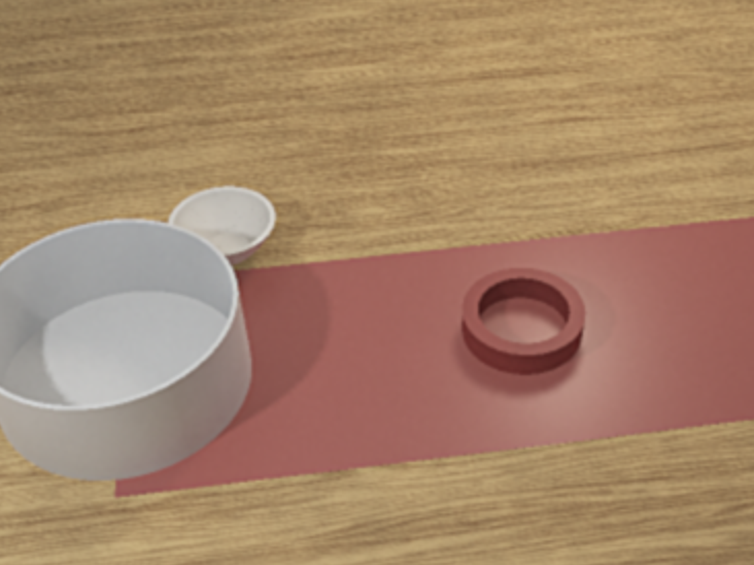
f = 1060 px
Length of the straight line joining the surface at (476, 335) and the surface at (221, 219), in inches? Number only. 10.9
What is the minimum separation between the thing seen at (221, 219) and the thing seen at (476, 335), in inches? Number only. 7.2
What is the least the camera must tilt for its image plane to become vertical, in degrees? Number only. 43
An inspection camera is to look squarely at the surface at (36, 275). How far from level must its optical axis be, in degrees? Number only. 0
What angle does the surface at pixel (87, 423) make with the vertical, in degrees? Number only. 0
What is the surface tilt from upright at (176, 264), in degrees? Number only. 0
